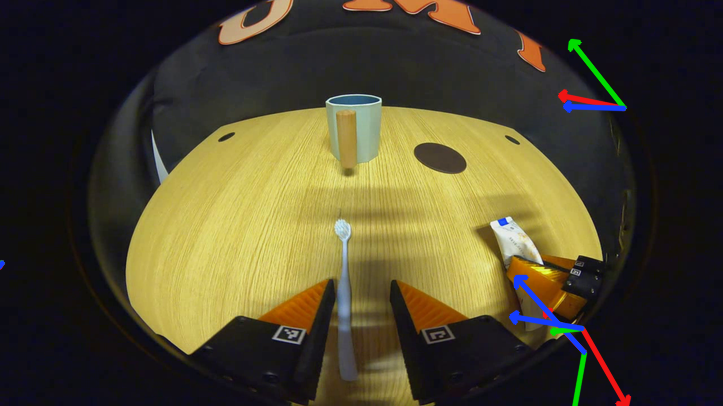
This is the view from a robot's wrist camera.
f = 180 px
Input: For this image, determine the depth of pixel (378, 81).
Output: The depth of pixel (378, 81) is 37 cm.
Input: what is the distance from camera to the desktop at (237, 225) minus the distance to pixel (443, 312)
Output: Seen from the camera, the desktop at (237, 225) lies further off than pixel (443, 312) by about 12 cm.
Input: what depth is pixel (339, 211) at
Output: Judging by eye, pixel (339, 211) is 22 cm from the camera.
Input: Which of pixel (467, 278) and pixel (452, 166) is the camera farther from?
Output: Seen from the camera, of pixel (467, 278) and pixel (452, 166) the further one is pixel (452, 166).
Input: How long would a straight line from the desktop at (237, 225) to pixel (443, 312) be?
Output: The estimated distance from pixel (443, 312) to the desktop at (237, 225) is 25 cm.
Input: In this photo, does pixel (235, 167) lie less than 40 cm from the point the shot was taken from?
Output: yes
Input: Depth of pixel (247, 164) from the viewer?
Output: The distance between the lens and pixel (247, 164) is 29 cm.
